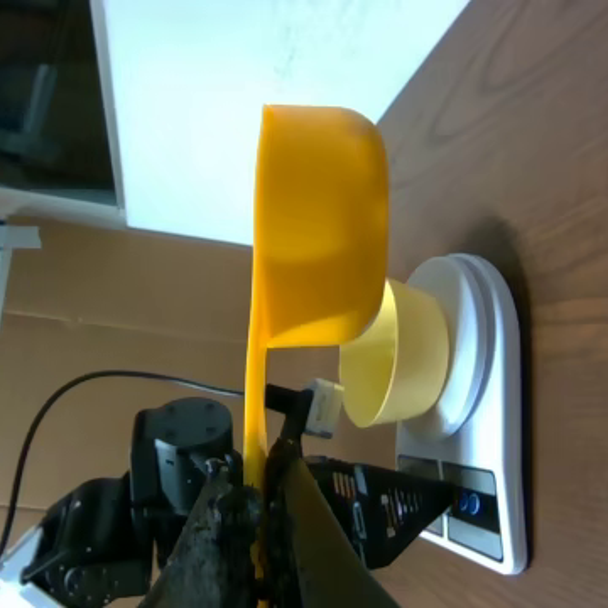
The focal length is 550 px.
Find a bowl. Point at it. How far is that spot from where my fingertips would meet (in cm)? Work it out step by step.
Where the fingertips would meet: at (240, 502), depth ≈ 9.5 cm
Bowl: at (402, 353), depth ≈ 36.8 cm
Ahead = object depth − fingertip depth = 36.8 − 9.5 = 27.3 cm
Right of the fingertips ≈ 10.8 cm
Down from the fingertips ≈ 0.1 cm
Distance = √(ahead² + right² + down²) = √(27.3² + 10.8² + 0.1²) = 29.4 cm
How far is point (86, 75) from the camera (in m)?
1.255
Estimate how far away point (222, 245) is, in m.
1.243
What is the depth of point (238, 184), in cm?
96.0
